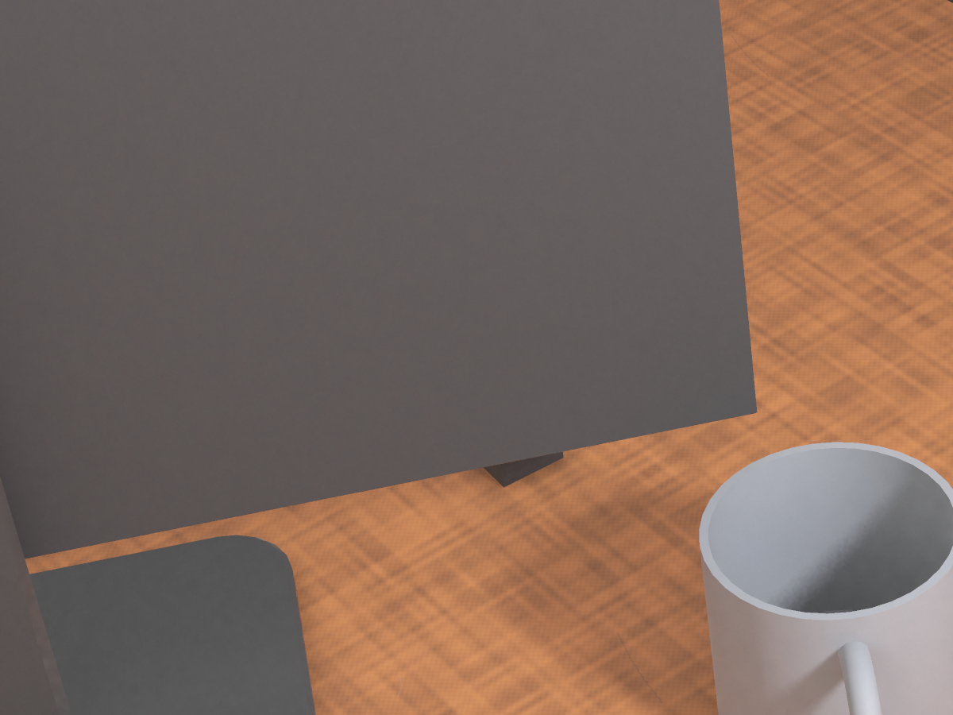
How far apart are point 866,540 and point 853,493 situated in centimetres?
2.1

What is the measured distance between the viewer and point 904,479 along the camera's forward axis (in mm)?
991

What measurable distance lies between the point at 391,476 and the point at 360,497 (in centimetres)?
14.2

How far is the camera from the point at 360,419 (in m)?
0.973

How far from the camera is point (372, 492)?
1.131m

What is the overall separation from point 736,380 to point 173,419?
18.6 centimetres

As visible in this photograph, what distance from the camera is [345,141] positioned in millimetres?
908

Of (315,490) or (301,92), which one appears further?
(315,490)

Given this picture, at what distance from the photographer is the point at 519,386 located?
97.5cm

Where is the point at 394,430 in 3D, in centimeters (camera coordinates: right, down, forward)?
(-2.7, 2.4, 97.8)

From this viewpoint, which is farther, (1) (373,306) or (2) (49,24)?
(1) (373,306)

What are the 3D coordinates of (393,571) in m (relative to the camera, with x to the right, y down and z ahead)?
(-0.030, 0.079, 1.094)

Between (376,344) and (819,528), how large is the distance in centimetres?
17.4

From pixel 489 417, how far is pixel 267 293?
9.2cm

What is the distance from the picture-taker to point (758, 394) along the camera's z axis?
1.147 metres

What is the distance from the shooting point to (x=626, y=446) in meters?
1.132

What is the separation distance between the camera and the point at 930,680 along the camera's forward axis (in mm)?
961

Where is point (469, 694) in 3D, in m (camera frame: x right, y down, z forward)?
(-0.002, 0.118, 1.039)

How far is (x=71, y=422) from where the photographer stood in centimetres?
95.6

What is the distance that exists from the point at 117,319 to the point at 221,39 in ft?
0.347

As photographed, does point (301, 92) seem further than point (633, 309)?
No
